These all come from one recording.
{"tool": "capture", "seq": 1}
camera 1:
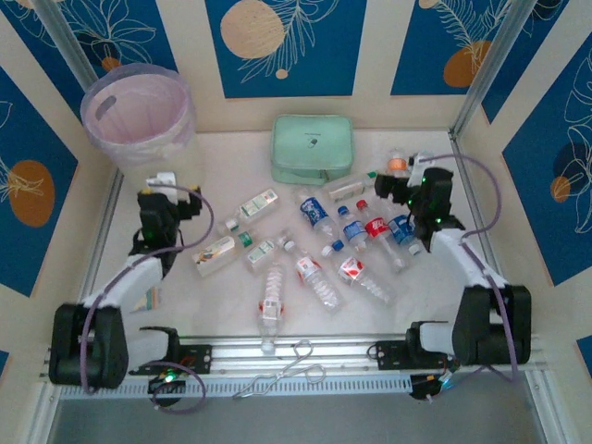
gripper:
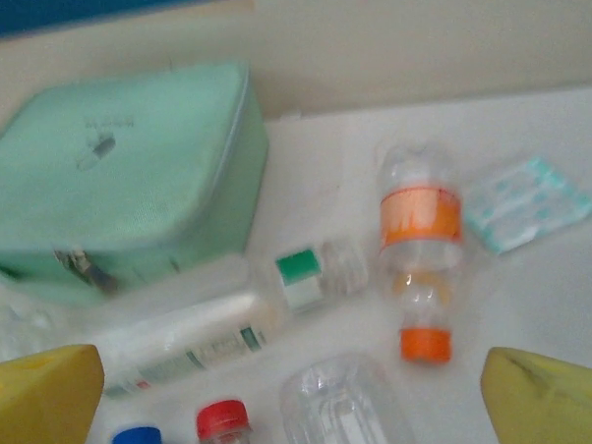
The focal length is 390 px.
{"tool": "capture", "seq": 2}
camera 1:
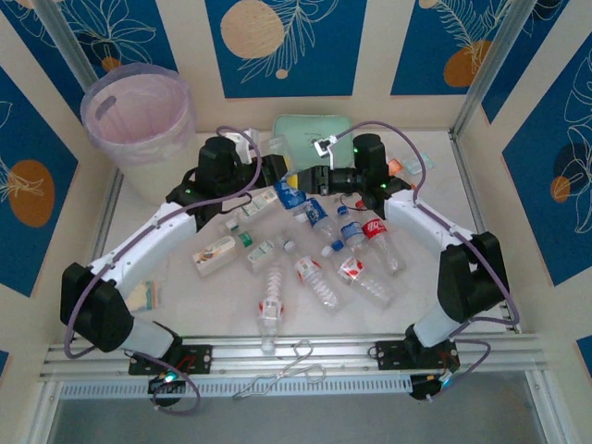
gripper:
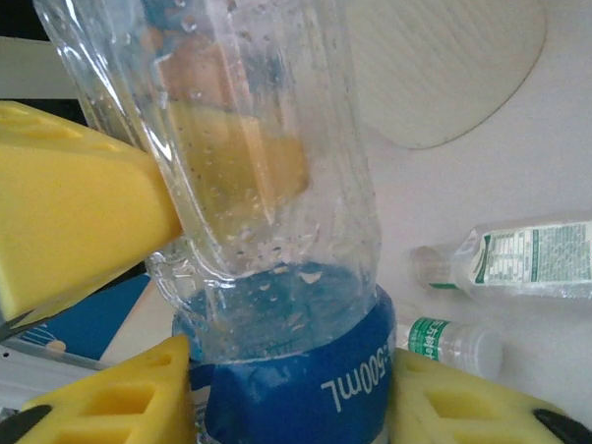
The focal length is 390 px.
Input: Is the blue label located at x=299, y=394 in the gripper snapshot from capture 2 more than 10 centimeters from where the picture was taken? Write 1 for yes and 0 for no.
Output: 0
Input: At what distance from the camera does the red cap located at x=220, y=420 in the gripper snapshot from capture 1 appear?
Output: 21.8 centimeters.
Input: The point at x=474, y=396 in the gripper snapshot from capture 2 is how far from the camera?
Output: About 7.2 centimeters.
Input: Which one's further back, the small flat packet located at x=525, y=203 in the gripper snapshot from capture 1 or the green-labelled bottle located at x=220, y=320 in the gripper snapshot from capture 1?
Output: The small flat packet, I'd say.
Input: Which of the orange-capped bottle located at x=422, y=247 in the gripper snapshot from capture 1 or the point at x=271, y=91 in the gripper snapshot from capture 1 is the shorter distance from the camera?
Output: The orange-capped bottle located at x=422, y=247 in the gripper snapshot from capture 1, I think.
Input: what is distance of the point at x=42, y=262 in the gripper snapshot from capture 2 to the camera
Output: It's 6.8 centimeters away.
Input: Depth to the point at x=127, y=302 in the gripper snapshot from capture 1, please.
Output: The camera is 26.8 centimeters from the point at x=127, y=302 in the gripper snapshot from capture 1.
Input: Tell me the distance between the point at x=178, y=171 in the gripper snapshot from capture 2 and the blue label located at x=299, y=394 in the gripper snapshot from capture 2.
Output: Approximately 4.5 centimeters.
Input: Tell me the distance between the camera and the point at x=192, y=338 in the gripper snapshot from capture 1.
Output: Looks like 24.2 centimeters.
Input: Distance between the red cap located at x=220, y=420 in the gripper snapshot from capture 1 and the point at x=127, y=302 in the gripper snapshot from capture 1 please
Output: roughly 10.7 centimeters
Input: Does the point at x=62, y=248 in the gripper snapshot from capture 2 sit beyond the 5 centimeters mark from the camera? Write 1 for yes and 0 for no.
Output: 1
